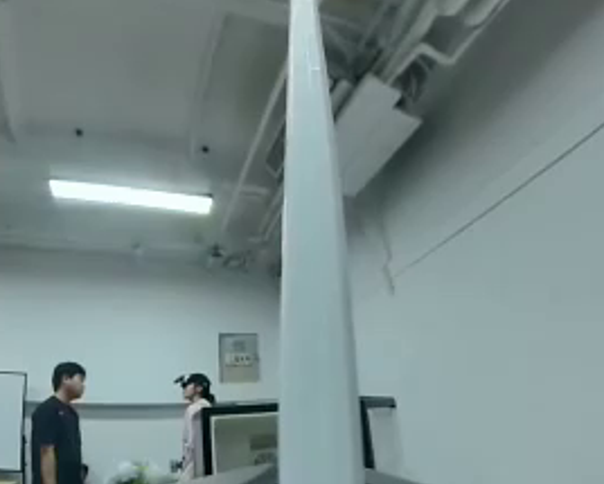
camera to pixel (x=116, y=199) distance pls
2.41 metres.
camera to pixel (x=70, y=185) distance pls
2.20 metres.
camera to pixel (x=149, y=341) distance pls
3.28 metres.
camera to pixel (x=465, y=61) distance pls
2.28 metres.
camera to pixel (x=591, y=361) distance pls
1.25 metres.
